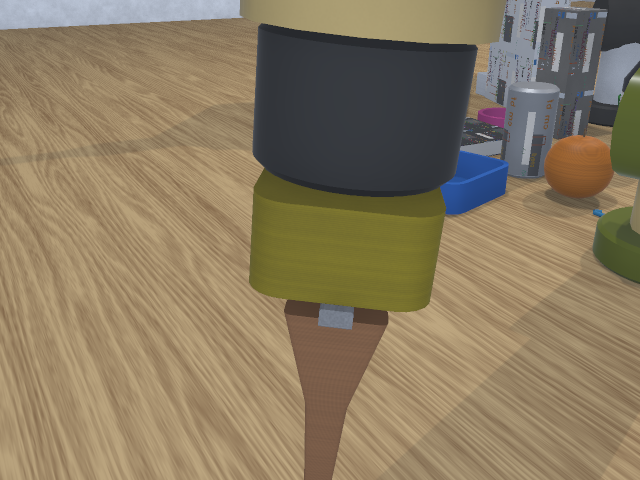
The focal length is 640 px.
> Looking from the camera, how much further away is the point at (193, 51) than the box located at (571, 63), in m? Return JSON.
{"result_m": 1.027}
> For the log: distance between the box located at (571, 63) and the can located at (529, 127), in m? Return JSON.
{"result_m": 0.249}
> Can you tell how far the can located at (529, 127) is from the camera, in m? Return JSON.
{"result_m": 0.848}
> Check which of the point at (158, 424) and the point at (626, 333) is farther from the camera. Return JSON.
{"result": "point at (626, 333)"}
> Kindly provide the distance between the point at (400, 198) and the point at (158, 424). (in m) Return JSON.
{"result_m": 0.288}
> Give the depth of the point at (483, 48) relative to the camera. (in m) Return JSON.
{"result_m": 2.114}
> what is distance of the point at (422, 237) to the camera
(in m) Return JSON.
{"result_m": 0.189}
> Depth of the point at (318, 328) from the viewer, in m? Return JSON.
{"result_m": 0.204}
